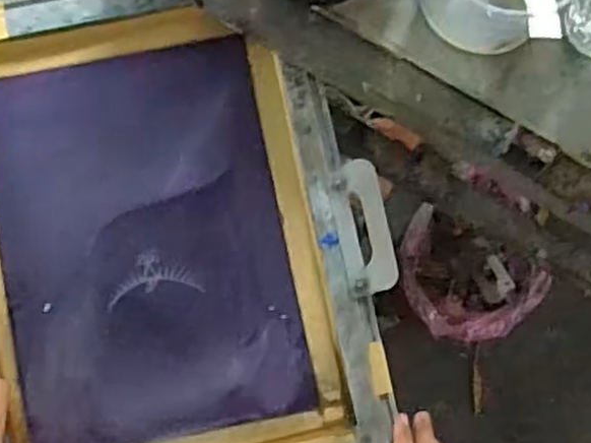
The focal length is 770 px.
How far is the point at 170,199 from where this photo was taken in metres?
0.75

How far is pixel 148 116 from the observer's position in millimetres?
763

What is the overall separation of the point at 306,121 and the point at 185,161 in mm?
124

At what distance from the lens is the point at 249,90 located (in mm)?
770

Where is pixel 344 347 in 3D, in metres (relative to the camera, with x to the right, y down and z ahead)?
(0.046, 0.118, 0.704)

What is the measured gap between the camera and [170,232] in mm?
748

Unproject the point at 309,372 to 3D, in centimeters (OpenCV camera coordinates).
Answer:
(1.3, 14.3, 71.7)

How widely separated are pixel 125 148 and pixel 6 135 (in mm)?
114

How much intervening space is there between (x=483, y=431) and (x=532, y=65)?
946 mm

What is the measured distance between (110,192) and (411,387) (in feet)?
2.96

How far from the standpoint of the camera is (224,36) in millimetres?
749

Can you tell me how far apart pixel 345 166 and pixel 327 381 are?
7.94 inches

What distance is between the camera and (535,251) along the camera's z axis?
741 mm

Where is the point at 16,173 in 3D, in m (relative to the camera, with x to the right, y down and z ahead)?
(-0.267, -0.045, 0.753)

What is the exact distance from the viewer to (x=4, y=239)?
2.445 ft

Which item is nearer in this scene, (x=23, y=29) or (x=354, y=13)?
(x=354, y=13)

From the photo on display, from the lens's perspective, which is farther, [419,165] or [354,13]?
[419,165]

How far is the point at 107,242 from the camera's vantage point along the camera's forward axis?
2.437ft

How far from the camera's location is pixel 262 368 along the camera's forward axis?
28.28 inches

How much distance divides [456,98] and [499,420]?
91.8 centimetres
